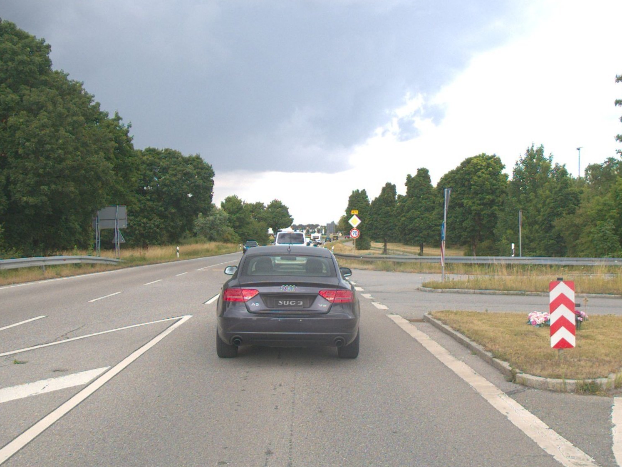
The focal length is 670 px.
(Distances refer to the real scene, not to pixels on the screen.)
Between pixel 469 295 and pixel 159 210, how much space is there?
49.6 m

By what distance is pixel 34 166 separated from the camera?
30968mm

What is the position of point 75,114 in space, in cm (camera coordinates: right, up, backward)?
(-1163, 559, -3306)

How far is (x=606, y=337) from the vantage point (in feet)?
32.8

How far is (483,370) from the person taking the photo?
789 centimetres

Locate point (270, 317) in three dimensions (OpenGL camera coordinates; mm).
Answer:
(-468, -911, -7677)

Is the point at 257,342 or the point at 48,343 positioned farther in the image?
the point at 48,343

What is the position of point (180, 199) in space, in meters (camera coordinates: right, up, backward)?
(-12.86, 3.21, -66.37)

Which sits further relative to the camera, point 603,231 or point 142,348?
point 603,231

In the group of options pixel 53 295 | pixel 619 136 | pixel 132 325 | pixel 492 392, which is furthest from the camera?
pixel 619 136

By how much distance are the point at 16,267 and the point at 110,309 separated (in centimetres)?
1060

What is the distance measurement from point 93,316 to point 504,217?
44815 millimetres

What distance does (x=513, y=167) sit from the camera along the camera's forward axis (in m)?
53.6

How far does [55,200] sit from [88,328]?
2412cm

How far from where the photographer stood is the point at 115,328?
11437 mm

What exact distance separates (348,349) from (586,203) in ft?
102

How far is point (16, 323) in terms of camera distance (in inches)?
471

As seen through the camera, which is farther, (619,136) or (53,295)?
(619,136)

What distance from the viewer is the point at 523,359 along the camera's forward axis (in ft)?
25.5

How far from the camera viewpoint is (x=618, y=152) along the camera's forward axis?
127ft

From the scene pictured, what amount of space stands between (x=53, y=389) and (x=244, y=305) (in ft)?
7.19

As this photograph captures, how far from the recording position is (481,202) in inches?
2346

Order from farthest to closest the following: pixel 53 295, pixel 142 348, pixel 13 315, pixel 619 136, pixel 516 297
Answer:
pixel 619 136
pixel 516 297
pixel 53 295
pixel 13 315
pixel 142 348
